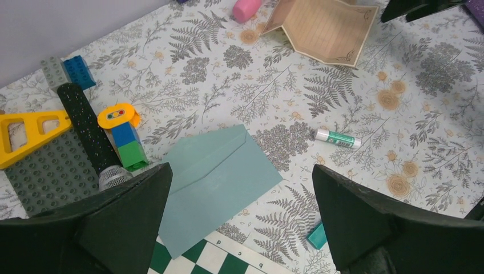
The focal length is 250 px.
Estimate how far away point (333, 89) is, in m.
0.49
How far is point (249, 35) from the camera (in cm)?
52.8
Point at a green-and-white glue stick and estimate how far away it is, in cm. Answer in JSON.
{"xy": [325, 135], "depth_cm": 44.2}
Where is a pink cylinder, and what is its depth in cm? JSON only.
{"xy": [242, 15], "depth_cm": 51.1}
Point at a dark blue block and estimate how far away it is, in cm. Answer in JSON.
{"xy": [76, 68], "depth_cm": 46.3}
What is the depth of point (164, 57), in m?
0.50
